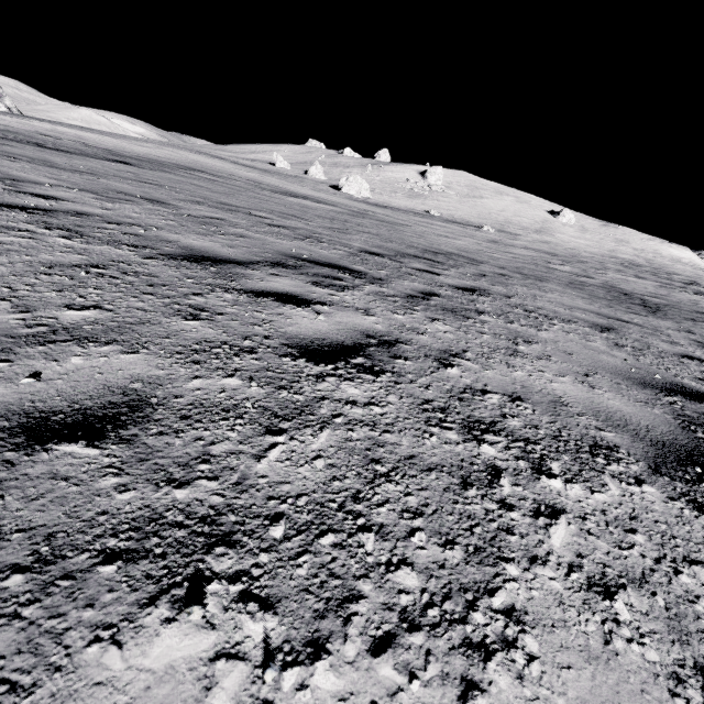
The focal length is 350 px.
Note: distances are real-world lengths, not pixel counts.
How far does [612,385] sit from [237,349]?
3064mm

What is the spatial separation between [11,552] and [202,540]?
0.42 m

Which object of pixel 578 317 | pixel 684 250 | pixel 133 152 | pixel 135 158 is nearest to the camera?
pixel 578 317

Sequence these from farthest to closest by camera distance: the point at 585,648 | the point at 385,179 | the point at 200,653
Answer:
the point at 385,179
the point at 585,648
the point at 200,653

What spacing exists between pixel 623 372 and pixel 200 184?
1300cm

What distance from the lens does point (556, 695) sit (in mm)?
823

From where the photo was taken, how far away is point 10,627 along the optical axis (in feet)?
2.33

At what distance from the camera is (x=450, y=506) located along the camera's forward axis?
1293 mm

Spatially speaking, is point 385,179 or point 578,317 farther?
point 385,179

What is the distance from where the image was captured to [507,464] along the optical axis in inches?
63.5

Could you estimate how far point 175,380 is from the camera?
1.61 metres

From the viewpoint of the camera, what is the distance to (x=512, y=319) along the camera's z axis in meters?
4.48

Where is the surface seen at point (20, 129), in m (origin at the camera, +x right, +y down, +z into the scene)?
(-14.82, -9.95, 15.73)

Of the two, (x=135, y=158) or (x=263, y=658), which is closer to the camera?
(x=263, y=658)

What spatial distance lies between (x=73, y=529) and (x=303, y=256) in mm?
4425

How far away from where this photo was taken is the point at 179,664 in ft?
2.35

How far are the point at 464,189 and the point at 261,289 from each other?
230ft

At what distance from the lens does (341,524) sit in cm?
111

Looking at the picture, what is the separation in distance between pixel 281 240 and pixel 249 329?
3912mm

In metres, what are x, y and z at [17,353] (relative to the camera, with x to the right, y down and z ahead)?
(-1.44, 0.01, 1.52)

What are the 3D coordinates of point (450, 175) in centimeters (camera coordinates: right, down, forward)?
(1942, -3483, 6944)

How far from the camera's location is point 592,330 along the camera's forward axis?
5.10 metres
